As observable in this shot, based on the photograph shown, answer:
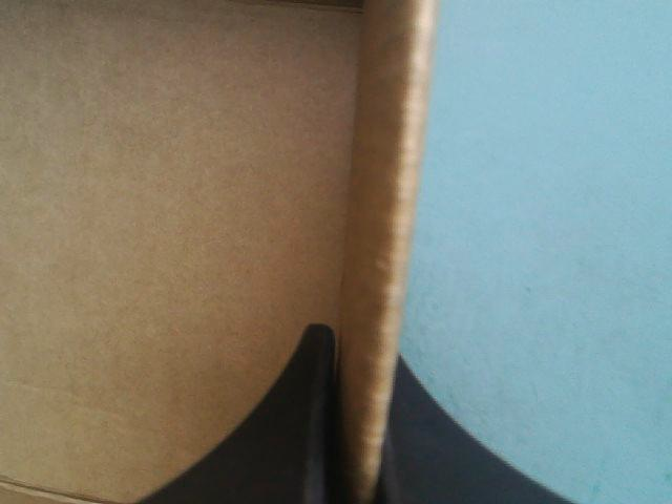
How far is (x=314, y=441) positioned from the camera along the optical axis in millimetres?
75

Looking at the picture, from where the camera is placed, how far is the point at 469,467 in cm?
6.7

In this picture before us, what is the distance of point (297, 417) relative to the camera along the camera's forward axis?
8.1cm

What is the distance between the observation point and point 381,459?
0.070 metres

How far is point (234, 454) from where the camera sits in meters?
0.071

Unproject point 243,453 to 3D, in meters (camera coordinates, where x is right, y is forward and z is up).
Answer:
(-0.012, 0.071, -0.031)

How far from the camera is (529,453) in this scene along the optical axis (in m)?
0.237

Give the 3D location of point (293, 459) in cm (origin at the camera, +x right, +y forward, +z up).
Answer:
(-0.5, 6.9, -3.1)

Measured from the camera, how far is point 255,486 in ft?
0.203

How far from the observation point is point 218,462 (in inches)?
2.69

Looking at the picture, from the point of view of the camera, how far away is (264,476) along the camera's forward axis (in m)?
0.065
